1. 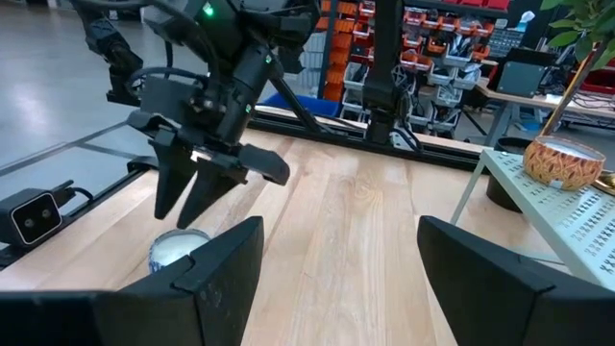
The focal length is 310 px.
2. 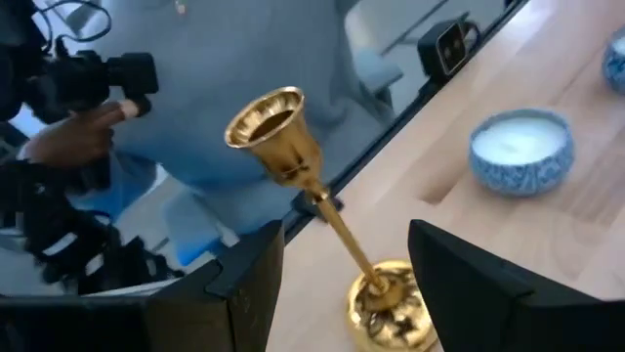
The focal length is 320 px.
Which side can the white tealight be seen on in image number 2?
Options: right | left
right
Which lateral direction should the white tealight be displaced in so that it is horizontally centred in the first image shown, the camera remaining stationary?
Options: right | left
right
